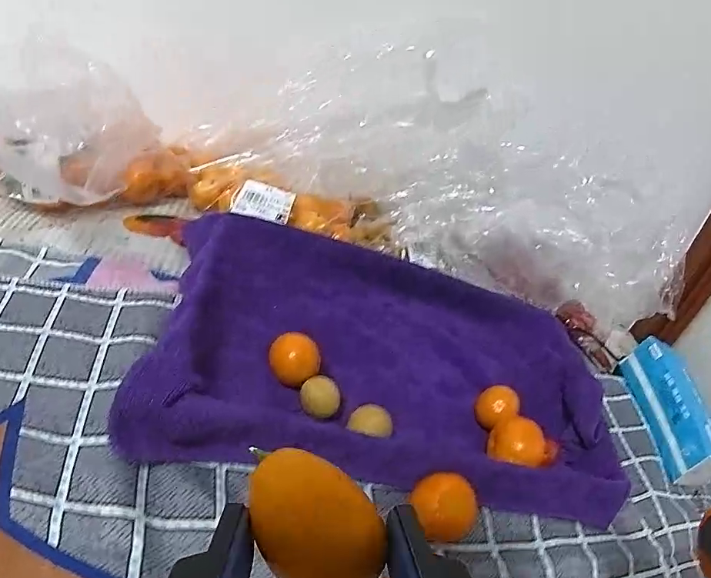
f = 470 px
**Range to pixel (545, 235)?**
Roughly 17.0 in.

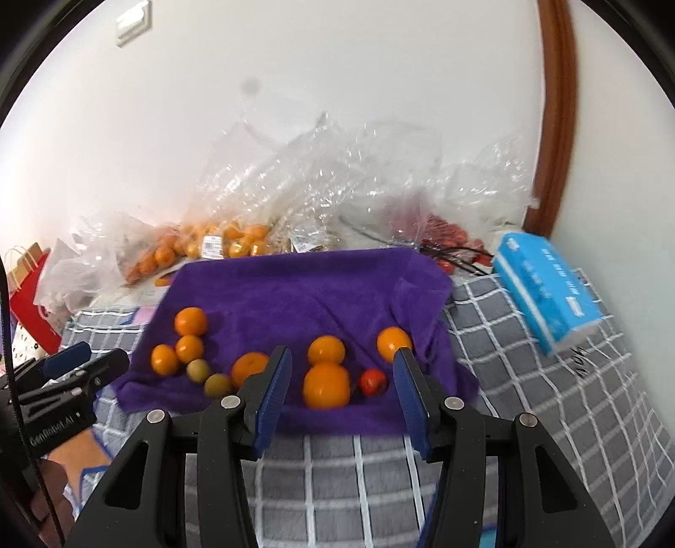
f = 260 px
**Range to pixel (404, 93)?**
Roughly 13.0 in.

